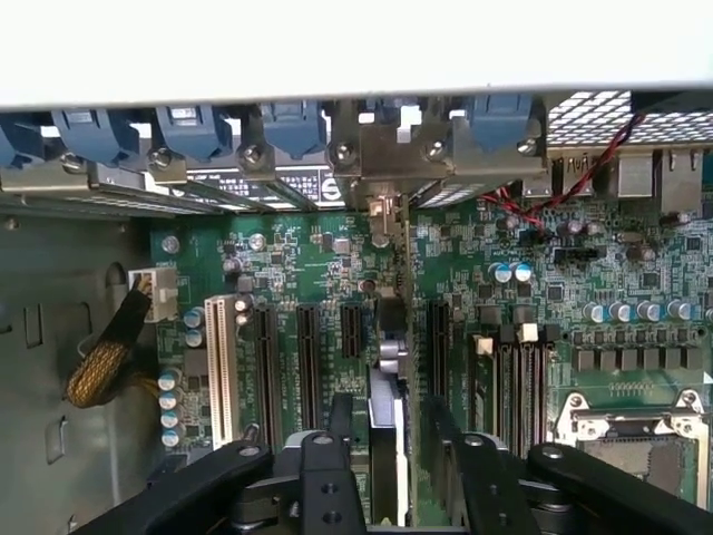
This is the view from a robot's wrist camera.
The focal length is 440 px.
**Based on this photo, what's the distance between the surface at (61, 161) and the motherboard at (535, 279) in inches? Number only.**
7.5

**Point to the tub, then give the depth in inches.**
No tub in view.

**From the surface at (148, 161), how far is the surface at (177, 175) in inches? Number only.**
0.3

